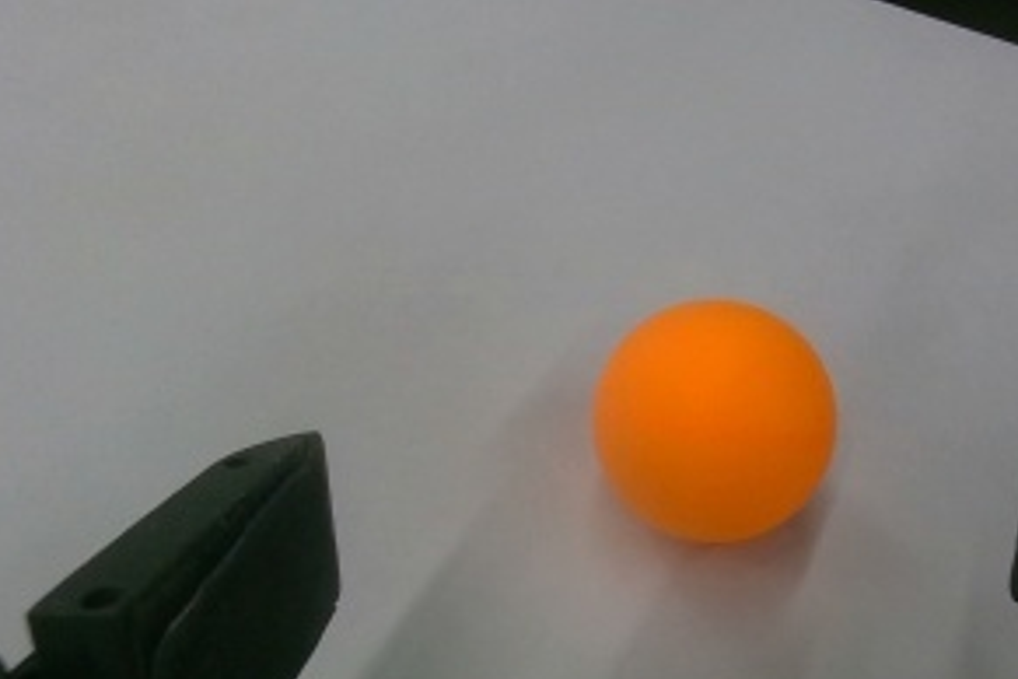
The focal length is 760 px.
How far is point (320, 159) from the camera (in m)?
0.196
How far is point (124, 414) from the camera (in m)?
0.141
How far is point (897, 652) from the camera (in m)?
0.128
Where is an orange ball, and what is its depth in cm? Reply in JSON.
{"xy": [715, 404], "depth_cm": 11.1}
